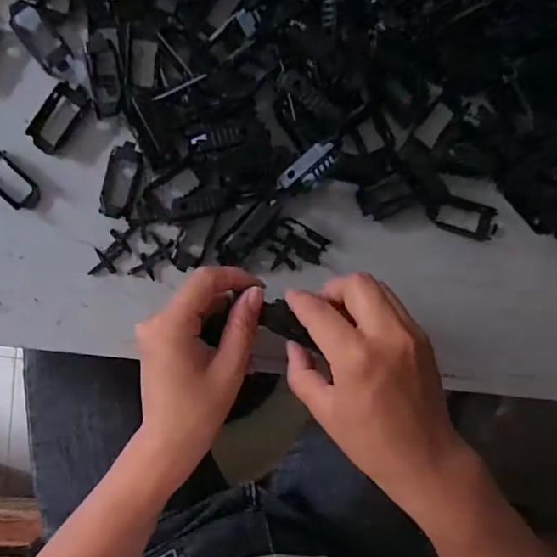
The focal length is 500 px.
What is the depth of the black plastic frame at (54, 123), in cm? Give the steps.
Opposite edges: (81, 86), (38, 149)
True size ≈ 5.1 cm
Size in the image = sqrt((81 - 38)^2 + (149 - 86)^2) = 76 px
Depth = focal length * true size / size in the image = 500 * 5.1 / 76 = 33.6 cm
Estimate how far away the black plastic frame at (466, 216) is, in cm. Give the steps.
Opposite edges: (427, 210), (495, 233)
True size ≈ 5.2 cm
Size in the image = sqrt((495 - 427)^2 + (233 - 210)^2) = 72 px
Depth = focal length * true size / size in the image = 500 * 5.2 / 72 = 36.1 cm
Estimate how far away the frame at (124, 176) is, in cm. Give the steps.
Opposite edges: (131, 142), (113, 219)
True size ≈ 5.4 cm
Size in the image = sqrt((131 - 113)^2 + (219 - 142)^2) = 79 px
Depth = focal length * true size / size in the image = 500 * 5.4 / 79 = 34.2 cm
